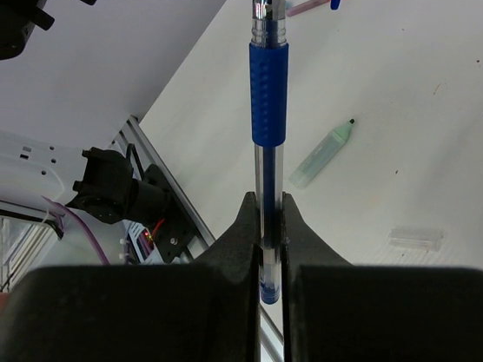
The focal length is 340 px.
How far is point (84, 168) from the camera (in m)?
0.433
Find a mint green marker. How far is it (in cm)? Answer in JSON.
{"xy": [334, 141], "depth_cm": 39.3}
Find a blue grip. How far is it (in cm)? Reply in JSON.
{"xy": [267, 62], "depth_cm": 8.5}
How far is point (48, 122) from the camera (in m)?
0.687
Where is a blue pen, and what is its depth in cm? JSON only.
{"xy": [269, 45], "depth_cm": 8.3}
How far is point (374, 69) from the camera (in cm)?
41.0
